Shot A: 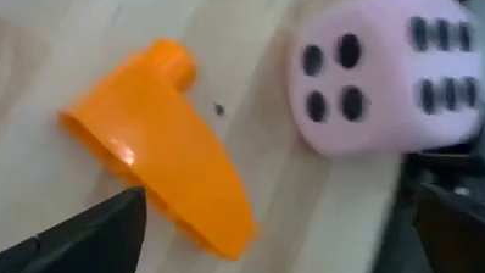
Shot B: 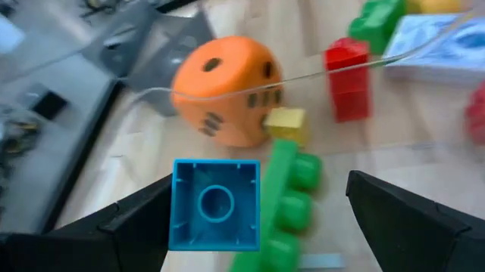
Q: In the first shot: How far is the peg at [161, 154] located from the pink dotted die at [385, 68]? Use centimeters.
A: 10.5 centimeters
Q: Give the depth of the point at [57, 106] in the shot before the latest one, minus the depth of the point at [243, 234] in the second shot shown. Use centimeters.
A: 7.5 centimeters
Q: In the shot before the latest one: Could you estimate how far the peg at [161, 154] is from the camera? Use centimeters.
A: 15.7 centimeters
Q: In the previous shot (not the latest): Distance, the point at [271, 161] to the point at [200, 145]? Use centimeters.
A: 6.4 centimeters
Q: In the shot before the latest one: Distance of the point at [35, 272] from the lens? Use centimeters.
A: 6.3 centimeters
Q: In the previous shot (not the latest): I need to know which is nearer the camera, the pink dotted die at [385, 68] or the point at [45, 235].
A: the point at [45, 235]
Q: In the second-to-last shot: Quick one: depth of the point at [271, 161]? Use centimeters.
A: 22.1 centimeters
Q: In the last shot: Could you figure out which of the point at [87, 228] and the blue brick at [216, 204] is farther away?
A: the blue brick at [216, 204]
